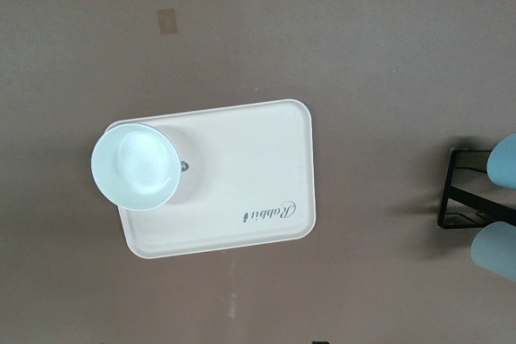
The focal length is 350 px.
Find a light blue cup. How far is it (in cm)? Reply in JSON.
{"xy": [135, 161], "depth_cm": 50.3}
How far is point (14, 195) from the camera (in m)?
0.527
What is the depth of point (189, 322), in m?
0.622
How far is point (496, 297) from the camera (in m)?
0.644
